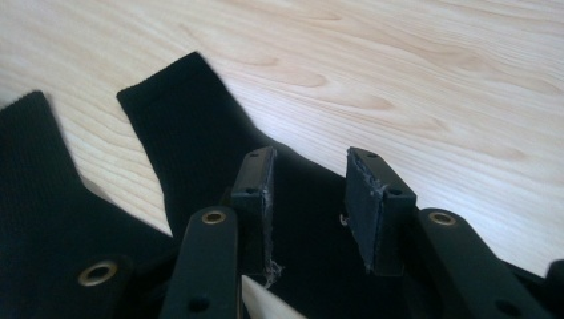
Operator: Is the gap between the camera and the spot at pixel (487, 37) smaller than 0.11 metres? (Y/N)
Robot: N
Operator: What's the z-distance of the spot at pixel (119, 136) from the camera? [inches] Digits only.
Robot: 8.3
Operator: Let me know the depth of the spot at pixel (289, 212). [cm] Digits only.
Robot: 17.8
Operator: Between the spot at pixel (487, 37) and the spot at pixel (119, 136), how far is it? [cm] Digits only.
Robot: 28.6
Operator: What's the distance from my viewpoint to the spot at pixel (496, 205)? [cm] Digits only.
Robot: 17.0
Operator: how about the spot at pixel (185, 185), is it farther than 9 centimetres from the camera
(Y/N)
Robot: Y
